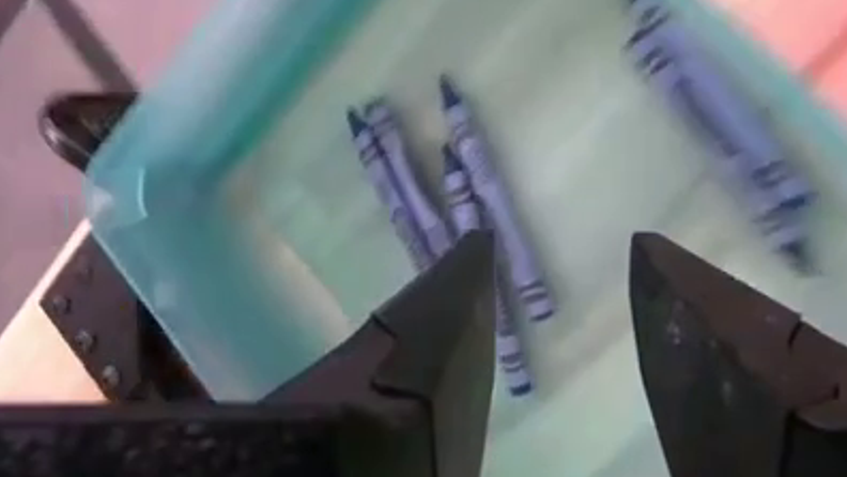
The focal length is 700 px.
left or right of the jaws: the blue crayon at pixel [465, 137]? Left.
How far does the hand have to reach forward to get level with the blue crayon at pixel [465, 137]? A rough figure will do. 0.14 m.
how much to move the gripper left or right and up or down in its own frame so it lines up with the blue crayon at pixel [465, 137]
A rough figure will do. Left: 0.02 m, down: 0.03 m.
